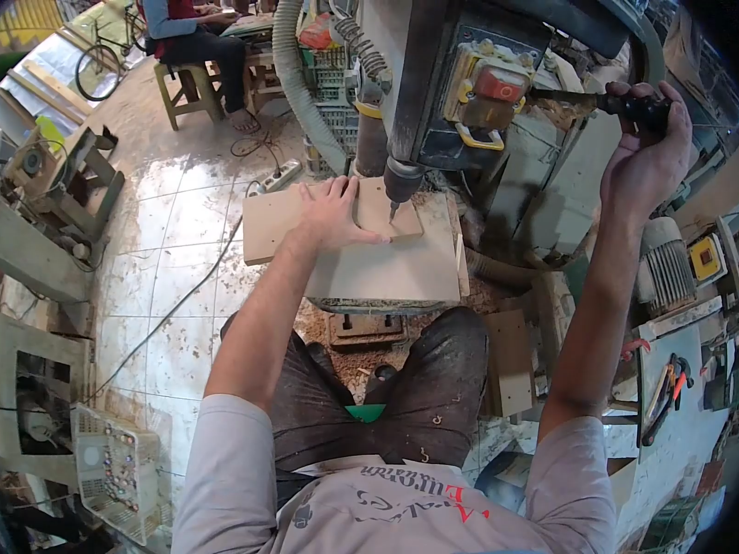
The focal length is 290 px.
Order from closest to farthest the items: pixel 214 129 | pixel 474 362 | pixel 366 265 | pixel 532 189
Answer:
pixel 366 265
pixel 474 362
pixel 532 189
pixel 214 129

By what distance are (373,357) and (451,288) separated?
1.656 ft

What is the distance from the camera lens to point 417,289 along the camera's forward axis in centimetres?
44.4

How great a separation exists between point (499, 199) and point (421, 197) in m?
0.633

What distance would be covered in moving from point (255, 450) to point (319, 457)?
0.783 ft

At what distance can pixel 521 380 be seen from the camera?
682 mm

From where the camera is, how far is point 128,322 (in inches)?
31.81

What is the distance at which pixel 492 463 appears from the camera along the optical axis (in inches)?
30.65

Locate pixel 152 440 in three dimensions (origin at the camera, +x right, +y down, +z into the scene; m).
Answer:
(-0.701, 0.542, 0.610)

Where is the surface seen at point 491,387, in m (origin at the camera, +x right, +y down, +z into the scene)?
(0.346, 0.304, 0.701)

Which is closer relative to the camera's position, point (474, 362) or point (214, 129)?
point (474, 362)

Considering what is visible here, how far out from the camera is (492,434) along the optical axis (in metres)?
0.825

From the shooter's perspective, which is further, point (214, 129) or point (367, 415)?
point (214, 129)

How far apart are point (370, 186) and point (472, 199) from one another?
0.716 m

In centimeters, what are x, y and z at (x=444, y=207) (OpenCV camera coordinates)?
(14.0, -12.9, 50.7)

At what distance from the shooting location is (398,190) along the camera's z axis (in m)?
0.352

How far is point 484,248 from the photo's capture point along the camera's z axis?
109.3cm

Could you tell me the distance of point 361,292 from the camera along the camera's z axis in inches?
17.40

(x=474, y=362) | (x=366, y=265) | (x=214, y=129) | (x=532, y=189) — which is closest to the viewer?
(x=366, y=265)

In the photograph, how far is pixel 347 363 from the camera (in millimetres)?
866

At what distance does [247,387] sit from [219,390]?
31 mm

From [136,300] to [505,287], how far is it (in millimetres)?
1414

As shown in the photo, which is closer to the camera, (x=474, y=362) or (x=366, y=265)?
(x=366, y=265)
